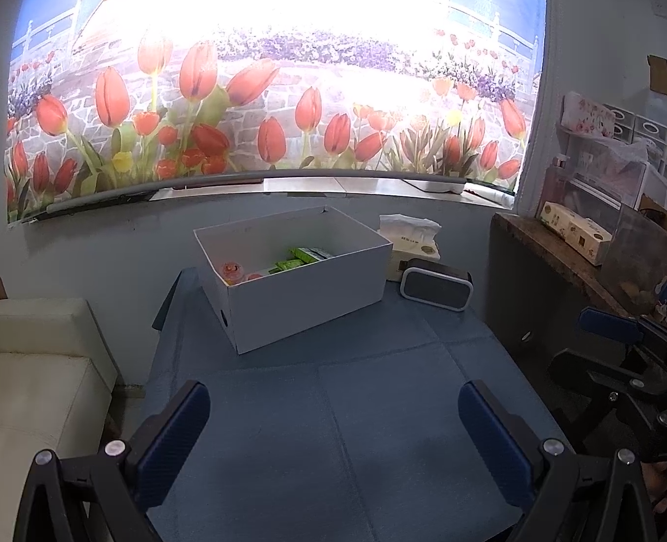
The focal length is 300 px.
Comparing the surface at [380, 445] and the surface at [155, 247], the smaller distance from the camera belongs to the surface at [380, 445].
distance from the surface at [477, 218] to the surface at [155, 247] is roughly eighty-nine centimetres
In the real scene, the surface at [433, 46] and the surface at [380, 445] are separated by eighty centimetres, point to point.
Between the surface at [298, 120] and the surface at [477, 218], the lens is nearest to the surface at [298, 120].
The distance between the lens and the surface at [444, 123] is sixty-seven centimetres.
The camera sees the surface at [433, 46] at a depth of fifty-five centimetres.
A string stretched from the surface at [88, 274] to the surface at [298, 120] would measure sixty-nine centimetres.
